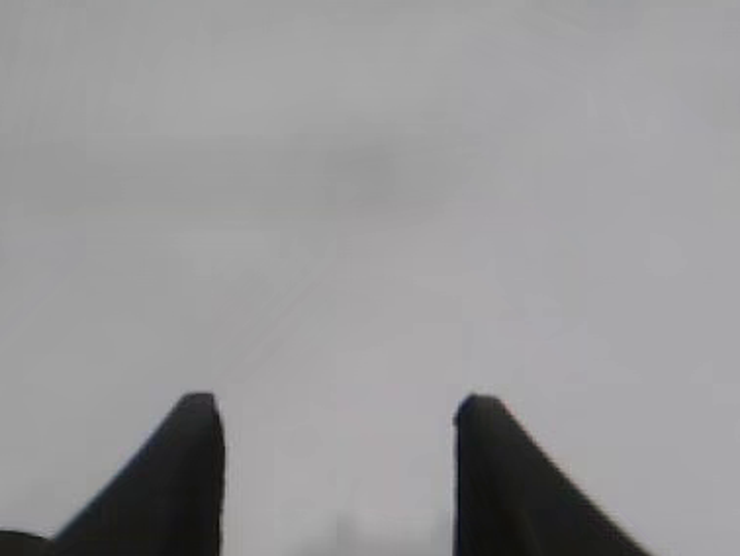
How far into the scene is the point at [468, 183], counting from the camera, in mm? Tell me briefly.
From the viewpoint of this photo, the point at [468, 183] is 357 millimeters away.
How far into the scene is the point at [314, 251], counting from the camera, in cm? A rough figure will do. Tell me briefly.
The camera is separated from the point at [314, 251] by 35 centimeters.
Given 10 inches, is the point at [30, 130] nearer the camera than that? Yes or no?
No
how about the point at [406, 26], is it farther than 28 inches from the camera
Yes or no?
No
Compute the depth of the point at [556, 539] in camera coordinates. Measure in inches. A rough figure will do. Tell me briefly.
The estimated depth of the point at [556, 539] from the camera is 4 inches.
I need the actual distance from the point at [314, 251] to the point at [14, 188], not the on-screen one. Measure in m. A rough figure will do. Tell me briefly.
distance from the point at [314, 251] to the point at [14, 188] is roughly 0.11 meters
